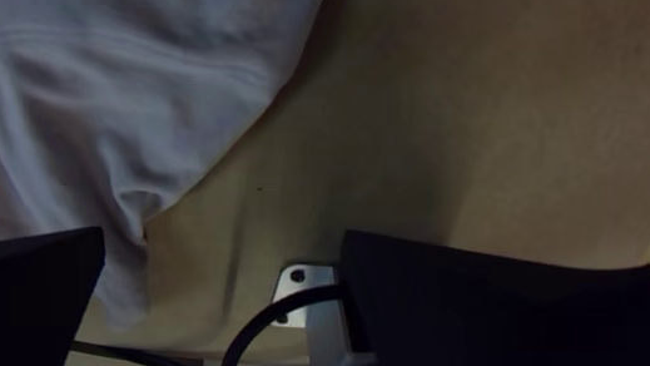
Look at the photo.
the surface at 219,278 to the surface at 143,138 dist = 9.5 cm
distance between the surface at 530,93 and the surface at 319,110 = 10.0 cm
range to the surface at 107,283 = 17.9 cm
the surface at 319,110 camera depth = 16.8 cm
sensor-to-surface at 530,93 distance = 18.0 cm
